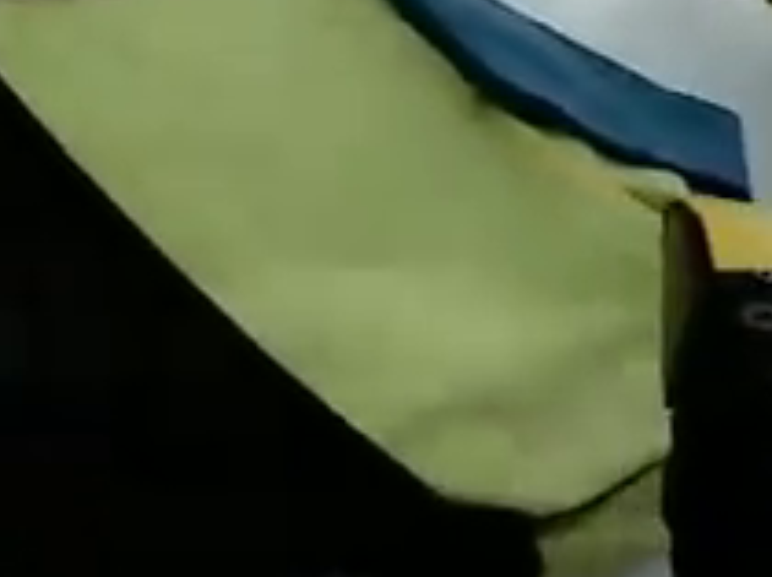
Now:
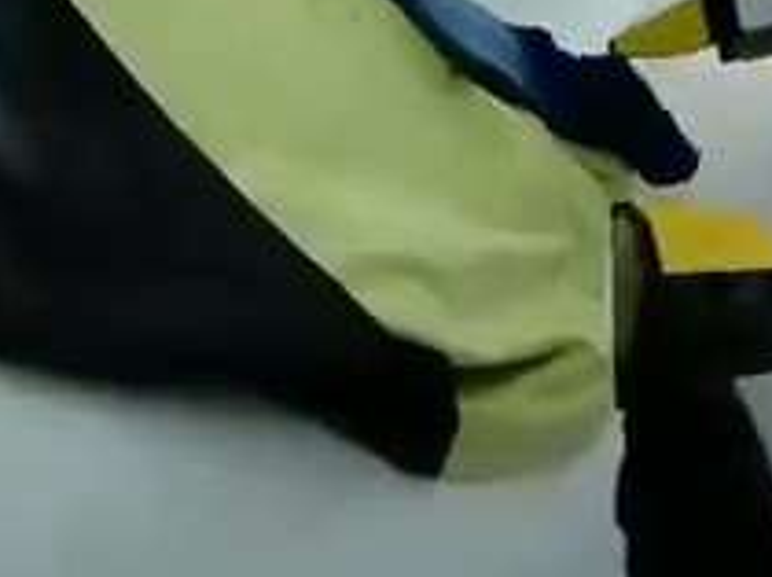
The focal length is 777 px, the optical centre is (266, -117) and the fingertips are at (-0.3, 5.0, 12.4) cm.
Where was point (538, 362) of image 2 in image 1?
[617, 490]
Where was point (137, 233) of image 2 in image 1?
[126, 403]
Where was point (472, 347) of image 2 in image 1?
[550, 492]
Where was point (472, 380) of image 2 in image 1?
[552, 523]
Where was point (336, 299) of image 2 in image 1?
[380, 467]
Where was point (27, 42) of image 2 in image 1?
out of view
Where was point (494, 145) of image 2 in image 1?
[535, 183]
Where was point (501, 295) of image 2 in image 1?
[570, 404]
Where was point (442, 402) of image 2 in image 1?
[522, 548]
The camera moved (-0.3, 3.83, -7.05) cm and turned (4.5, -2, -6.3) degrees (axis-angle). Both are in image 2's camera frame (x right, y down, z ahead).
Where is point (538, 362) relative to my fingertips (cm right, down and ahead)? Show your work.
Match in image 1: (617, 490)
Lens distortion: too large to triangulate
Depth by eye ≈ 21.8 cm
Right of the camera ≈ 9.4 cm
Down from the camera ≈ 16.5 cm
Offset = (right, down, depth) - fingertips = (9.4, 16.5, 21.8) - (-0.3, 5.0, 12.4) = (9.7, 11.5, 9.4) cm
Between the fingers? no
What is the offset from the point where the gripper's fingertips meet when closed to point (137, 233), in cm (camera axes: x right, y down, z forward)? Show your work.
Match in image 1: (126, 403)
Lens distortion: too large to triangulate
Depth by eye ≈ 22.7 cm
Right of the camera ≈ -4.1 cm
Down from the camera ≈ 11.1 cm
Offset = (right, down, depth) - fingertips = (-4.1, 11.1, 22.7) - (-0.3, 5.0, 12.4) = (-3.8, 6.1, 10.3) cm
Between the fingers? no
